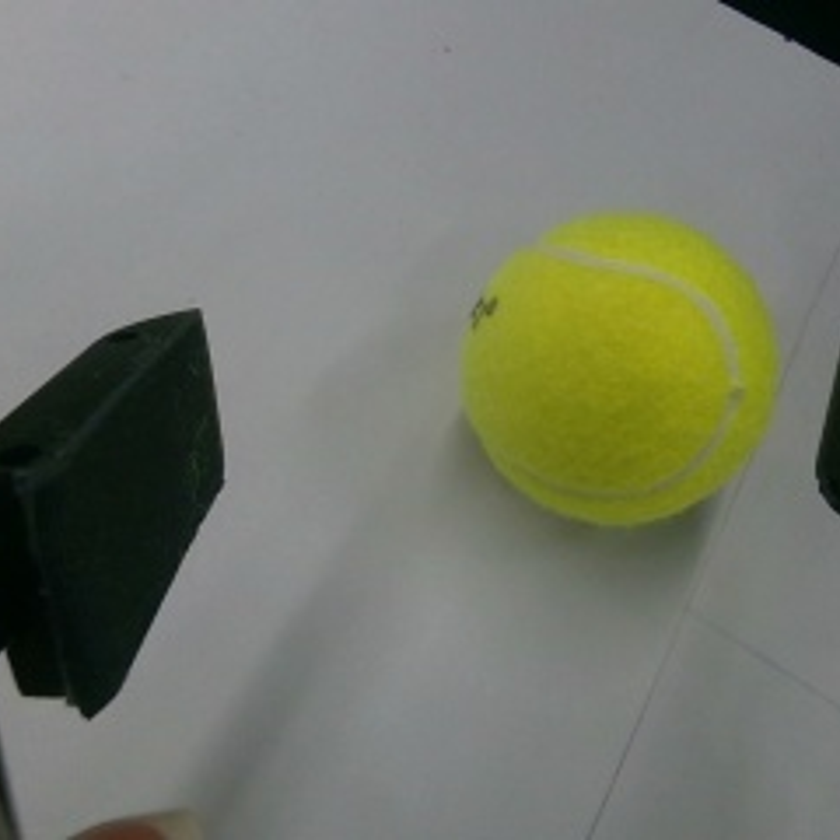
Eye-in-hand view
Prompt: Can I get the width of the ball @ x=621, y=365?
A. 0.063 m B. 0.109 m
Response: A

